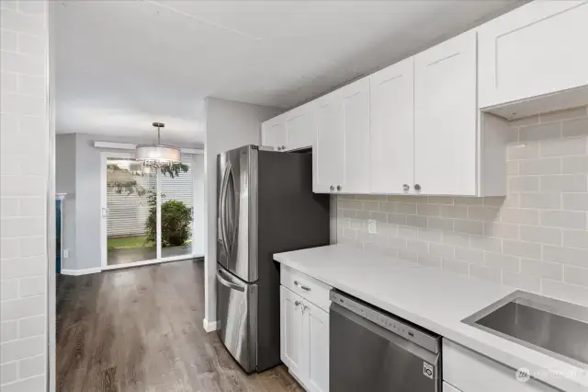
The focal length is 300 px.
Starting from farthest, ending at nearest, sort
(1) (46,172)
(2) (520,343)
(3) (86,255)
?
(3) (86,255) > (1) (46,172) > (2) (520,343)

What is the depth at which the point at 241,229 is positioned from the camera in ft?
7.86

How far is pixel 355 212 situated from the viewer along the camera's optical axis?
8.54 ft

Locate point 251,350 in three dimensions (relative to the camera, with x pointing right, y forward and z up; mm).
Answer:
(-330, 2311, -1187)

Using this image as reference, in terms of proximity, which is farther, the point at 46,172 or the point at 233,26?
the point at 233,26

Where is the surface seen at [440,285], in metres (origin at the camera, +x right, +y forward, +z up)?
(0.81, 1.65, -0.49)

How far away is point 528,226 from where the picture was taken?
1.54 metres

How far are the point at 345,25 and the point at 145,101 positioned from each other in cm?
244

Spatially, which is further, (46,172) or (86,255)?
(86,255)

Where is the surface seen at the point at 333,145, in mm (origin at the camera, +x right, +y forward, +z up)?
(307, 2303, 385)

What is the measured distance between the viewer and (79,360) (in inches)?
98.3

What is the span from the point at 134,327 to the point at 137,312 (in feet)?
1.32

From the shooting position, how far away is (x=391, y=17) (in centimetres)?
166

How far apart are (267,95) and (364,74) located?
1.00m

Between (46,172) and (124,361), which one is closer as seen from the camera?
(46,172)

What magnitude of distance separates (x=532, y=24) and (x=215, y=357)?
2.99 metres

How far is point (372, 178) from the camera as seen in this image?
1.99 metres

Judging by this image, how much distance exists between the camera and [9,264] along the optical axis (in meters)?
1.21

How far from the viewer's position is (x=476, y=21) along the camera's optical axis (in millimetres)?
1712

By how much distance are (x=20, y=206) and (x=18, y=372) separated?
26.8 inches

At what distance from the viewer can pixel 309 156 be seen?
2.60 meters

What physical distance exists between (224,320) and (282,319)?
650 millimetres

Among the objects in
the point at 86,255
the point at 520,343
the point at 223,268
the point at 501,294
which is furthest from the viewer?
the point at 86,255
